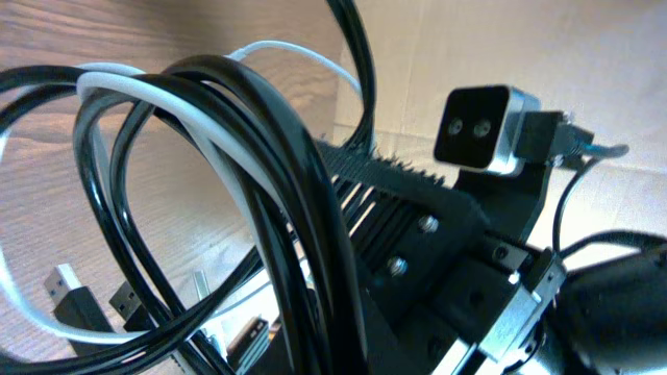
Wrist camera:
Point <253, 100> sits 7 cm from the camera.
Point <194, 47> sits 34 cm from the camera.
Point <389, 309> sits 12 cm from the camera.
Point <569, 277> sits 18 cm from the camera.
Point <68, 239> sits 26 cm from the camera.
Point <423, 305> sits 13 cm from the camera.
